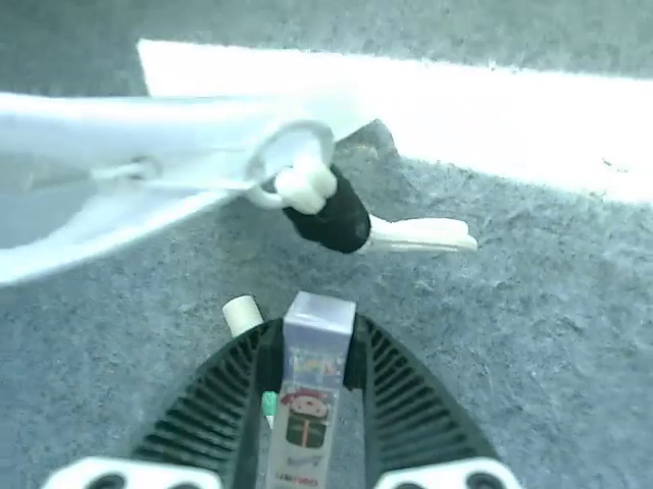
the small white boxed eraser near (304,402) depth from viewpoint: 4.9 inches
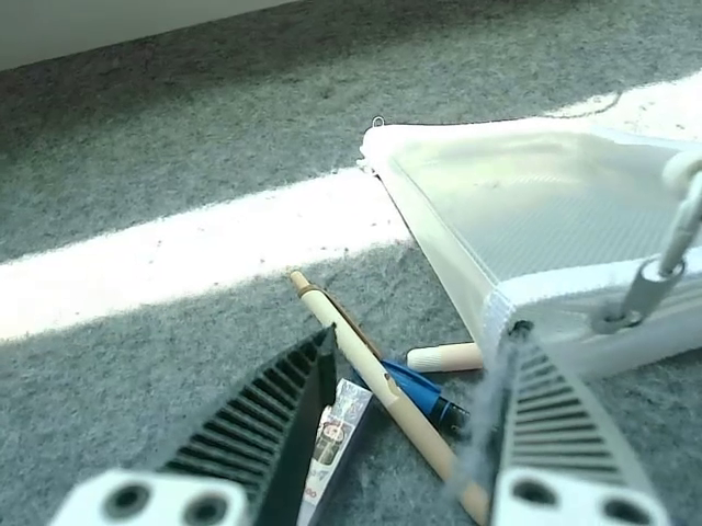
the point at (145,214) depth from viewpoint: 12.2 inches
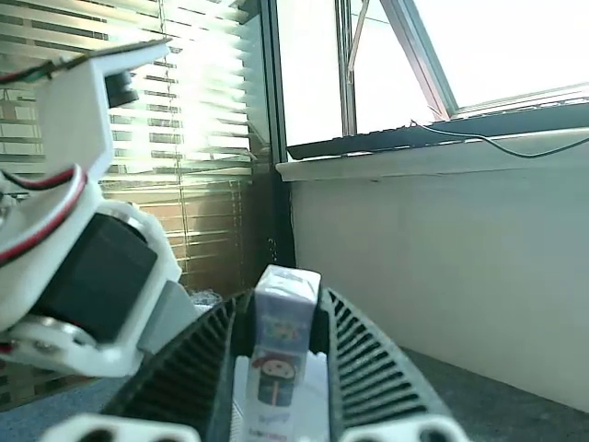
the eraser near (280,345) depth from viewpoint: 4.7 inches
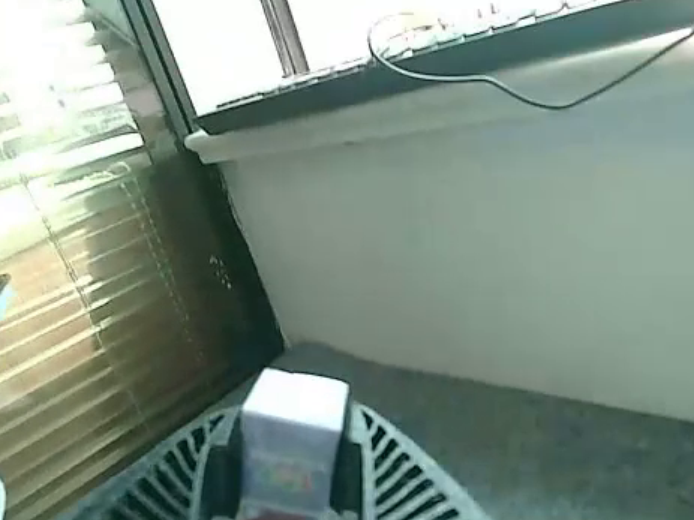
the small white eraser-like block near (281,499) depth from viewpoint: 4.5 inches
